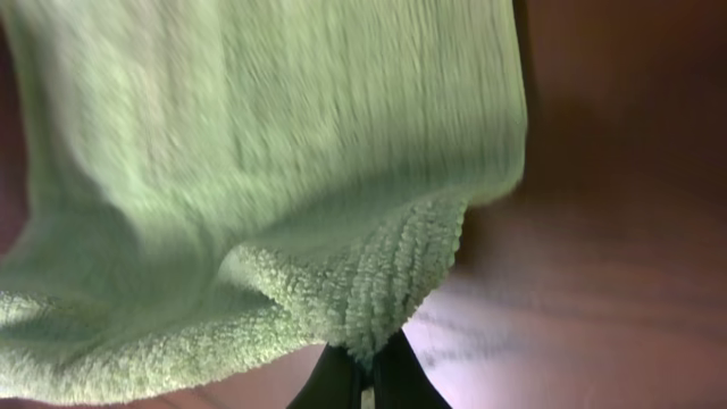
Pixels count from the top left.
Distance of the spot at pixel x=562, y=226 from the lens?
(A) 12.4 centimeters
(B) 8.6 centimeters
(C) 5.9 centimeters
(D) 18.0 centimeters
(A)
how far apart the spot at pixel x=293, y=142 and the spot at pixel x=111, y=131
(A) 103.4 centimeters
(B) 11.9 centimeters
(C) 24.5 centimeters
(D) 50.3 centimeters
(B)
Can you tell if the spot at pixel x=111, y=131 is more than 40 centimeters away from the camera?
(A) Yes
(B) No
(B)
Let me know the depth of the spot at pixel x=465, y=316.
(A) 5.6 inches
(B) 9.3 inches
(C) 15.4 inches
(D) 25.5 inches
(A)
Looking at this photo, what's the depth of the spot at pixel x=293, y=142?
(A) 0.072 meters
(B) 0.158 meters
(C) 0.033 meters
(B)
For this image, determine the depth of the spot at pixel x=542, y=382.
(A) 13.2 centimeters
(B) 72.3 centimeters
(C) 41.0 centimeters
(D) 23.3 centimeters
(A)
